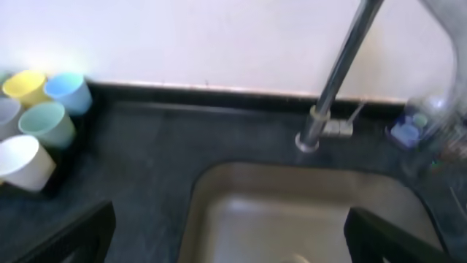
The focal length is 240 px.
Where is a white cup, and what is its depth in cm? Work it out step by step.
Position in the image: (26, 161)
Edge pixels: (28, 135), (28, 190)
Span in pixels = 190 − 135 = 55 px
Actual span ≈ 8.9 cm
Depth = focal length × actual span ÷ span in pixels = 240 × 8.9 ÷ 55 = 38.8 cm
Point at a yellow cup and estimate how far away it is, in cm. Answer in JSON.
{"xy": [23, 87], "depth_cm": 48.4}
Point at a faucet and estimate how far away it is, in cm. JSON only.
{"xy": [307, 138], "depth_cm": 47.3}
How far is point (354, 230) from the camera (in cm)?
9.0
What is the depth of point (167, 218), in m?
0.40
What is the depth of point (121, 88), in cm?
54.4
